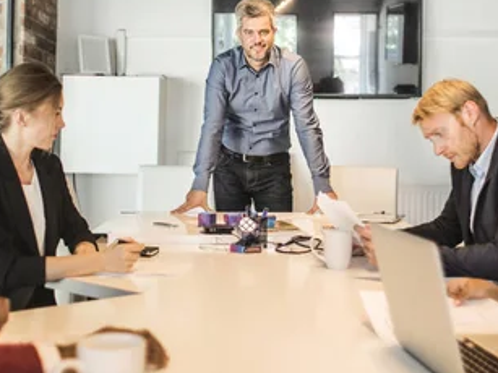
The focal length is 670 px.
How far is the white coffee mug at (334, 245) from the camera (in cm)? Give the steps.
Opposite edges: (333, 227), (333, 270)
Real span ≈ 11.5 cm
Span in the image = 270 − 227 = 43 px
Depth = focal length × real span ÷ span in the image = 670 × 11.5 ÷ 43 = 179.2 cm
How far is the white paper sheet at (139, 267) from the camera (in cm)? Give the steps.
Opposite edges: (96, 274), (187, 273)
Real span ≈ 24.2 cm
Span in the image = √((187 − 96)² + (274 − 273)²) = 91 px
Depth = focal length × real span ÷ span in the image = 670 × 24.2 ÷ 91 = 178.2 cm
